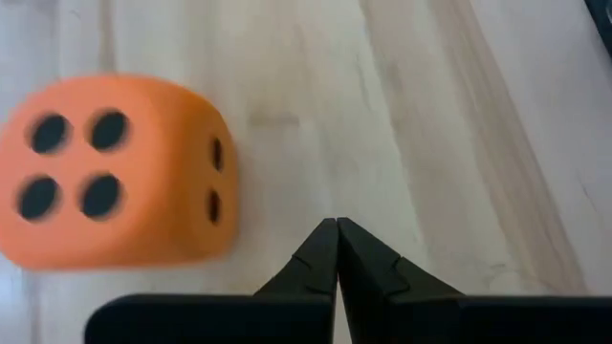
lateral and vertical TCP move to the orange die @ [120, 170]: left: 8 centimeters, up: 2 centimeters
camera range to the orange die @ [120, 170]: 11 centimeters
